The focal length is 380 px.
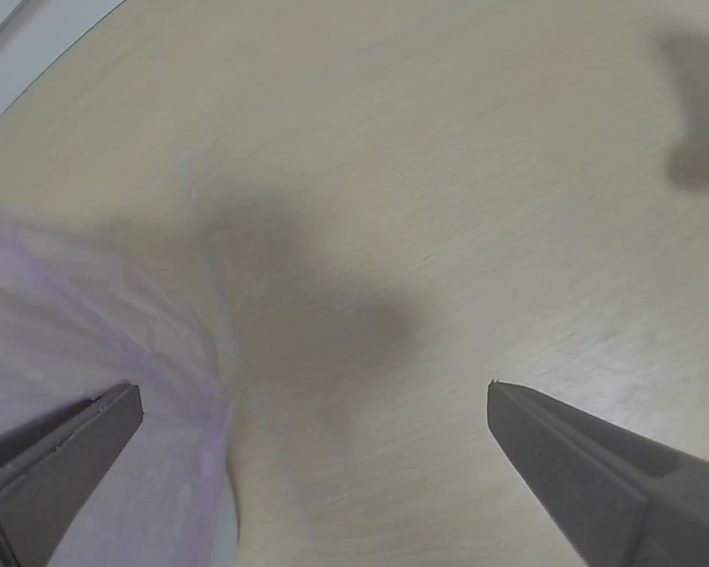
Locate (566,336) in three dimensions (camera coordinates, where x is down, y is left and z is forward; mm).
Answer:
(29, -106, 182)

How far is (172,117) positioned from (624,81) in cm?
31.8

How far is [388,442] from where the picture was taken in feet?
0.654

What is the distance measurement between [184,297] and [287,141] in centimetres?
12.4

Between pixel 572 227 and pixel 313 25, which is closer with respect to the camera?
pixel 572 227

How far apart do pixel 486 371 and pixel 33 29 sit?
53.3 centimetres

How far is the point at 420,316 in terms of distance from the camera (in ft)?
0.661

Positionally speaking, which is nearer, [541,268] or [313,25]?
[541,268]

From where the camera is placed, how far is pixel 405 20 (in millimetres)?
215

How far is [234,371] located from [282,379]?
32 mm

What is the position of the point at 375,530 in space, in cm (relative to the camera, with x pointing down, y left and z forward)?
(13.6, -1.4, 19.5)

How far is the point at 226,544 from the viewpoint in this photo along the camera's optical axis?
0.210 meters

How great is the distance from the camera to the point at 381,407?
0.202 metres

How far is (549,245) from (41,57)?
0.543m

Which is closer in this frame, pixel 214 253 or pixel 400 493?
pixel 400 493

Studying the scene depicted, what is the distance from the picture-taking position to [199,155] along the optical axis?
245mm

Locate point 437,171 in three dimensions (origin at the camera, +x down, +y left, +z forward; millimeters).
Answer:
(-61, -48, 205)

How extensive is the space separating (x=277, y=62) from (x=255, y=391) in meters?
0.223

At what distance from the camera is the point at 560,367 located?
7.14 inches

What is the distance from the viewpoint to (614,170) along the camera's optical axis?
0.589 feet

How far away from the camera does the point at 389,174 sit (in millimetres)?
211
